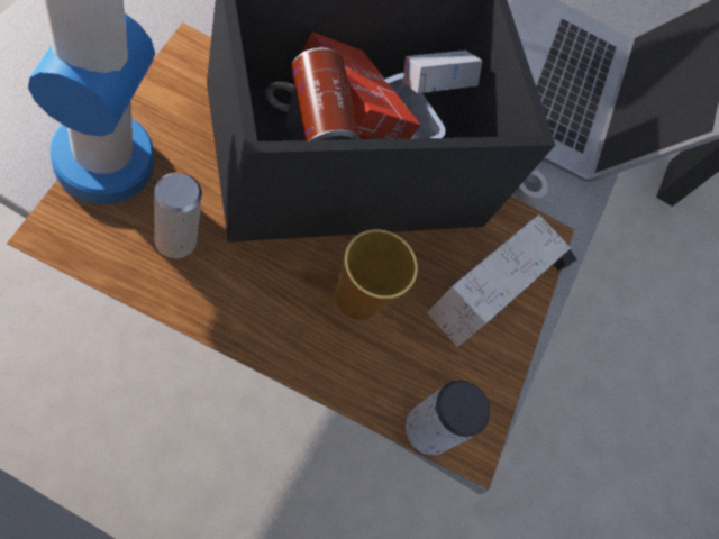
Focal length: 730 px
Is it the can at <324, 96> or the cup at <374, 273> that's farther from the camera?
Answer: The cup, it's more distant.
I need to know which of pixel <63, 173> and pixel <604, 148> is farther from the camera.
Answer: I think pixel <604, 148>.
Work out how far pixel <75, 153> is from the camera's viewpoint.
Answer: Around 90.9 centimetres.
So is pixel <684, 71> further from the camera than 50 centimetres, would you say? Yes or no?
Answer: yes
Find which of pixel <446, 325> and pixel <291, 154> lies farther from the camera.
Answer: Probably pixel <446, 325>.
